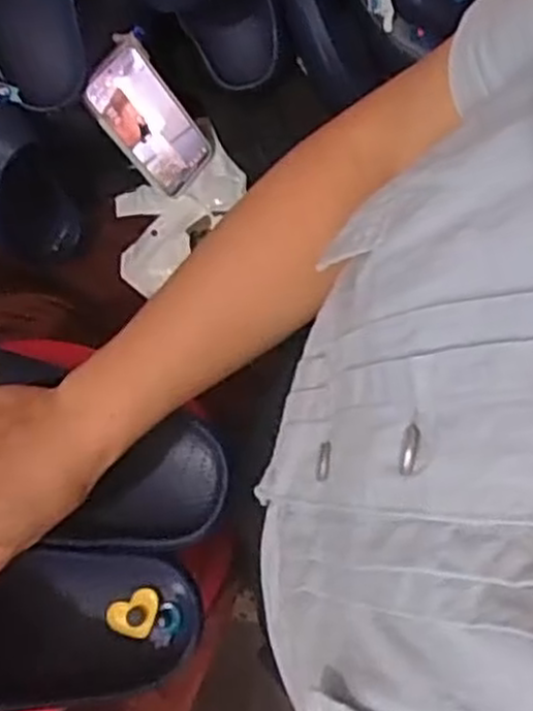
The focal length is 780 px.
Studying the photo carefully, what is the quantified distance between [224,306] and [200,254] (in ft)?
0.109

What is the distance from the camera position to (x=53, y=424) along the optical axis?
1.465 ft

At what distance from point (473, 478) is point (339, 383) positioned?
0.288 feet

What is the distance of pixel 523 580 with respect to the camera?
20.2cm

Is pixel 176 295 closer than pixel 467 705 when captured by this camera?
No

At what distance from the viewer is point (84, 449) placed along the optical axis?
0.449 m

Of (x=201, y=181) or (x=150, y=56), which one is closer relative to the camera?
(x=150, y=56)

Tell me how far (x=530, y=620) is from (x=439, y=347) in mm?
79

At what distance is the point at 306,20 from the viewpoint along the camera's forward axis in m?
0.810

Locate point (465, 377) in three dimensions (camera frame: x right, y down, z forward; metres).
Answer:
(0.058, 0.005, 0.230)

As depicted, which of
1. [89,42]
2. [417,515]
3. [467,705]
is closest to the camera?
[467,705]

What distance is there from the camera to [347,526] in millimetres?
276

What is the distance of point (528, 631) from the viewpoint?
0.191 meters

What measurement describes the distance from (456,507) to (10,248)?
0.670m

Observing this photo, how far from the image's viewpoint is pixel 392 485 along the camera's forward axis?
0.249 m

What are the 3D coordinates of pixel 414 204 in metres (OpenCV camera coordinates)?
(0.051, -0.052, 0.262)

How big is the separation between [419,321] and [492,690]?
0.335ft

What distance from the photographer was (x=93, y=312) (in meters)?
0.846

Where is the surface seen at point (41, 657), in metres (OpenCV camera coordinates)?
(-0.136, 0.179, 0.506)

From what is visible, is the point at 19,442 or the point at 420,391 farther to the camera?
the point at 19,442

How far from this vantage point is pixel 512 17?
0.288 m

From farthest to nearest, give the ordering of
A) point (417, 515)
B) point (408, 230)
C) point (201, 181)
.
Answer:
1. point (201, 181)
2. point (408, 230)
3. point (417, 515)

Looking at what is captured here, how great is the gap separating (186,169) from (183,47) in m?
0.135
